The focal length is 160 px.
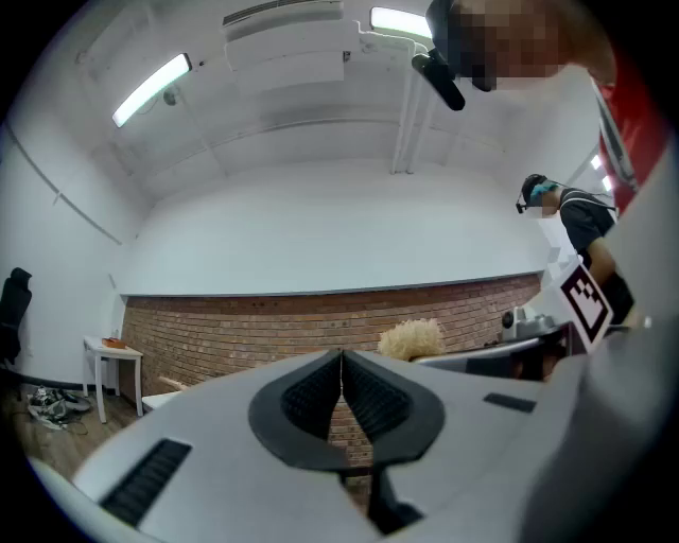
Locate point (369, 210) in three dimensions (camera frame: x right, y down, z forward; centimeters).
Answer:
(28.6, -58.0, 145.9)

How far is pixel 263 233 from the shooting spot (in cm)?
136.3

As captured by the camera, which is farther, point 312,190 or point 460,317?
point 312,190

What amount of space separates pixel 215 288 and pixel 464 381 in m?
1.561

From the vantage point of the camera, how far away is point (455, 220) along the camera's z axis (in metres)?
1.433

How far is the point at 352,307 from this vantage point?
4.044ft

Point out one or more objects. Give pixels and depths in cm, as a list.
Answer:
- scrubber (413, 337): 11.2 cm

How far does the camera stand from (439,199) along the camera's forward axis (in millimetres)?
1548

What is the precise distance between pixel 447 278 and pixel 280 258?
1.382 m

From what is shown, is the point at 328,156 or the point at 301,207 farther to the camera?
the point at 328,156

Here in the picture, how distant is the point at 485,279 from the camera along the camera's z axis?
1196mm

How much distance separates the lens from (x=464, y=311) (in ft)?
3.920

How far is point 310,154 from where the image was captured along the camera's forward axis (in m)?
1.747

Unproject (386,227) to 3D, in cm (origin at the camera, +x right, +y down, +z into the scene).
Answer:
(42.0, -39.2, 137.6)

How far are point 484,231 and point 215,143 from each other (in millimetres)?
3332

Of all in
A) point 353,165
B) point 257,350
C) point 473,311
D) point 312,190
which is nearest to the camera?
point 257,350

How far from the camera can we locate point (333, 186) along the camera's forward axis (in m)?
1.608

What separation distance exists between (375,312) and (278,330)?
2.518 ft
